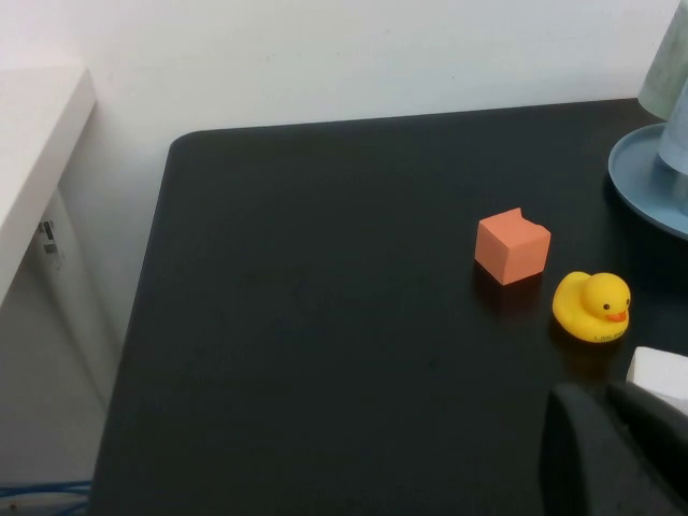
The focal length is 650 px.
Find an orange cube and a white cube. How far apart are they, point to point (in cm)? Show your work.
Orange cube: pixel (513, 247), depth ~ 48.6 cm
White cube: pixel (661, 377), depth ~ 41.1 cm
Difference in the image plane ~ 11.1 cm
Depth difference = 48.6 - 41.1 = 7.5 cm
Distance = sqrt(difference in the image plane**2 + depth difference**2) = sqrt(11.1**2 + 7.5**2) = 13.4 cm
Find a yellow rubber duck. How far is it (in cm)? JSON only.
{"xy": [590, 306], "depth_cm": 45.2}
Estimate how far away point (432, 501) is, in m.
0.36
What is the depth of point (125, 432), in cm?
40.5
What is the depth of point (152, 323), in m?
0.48
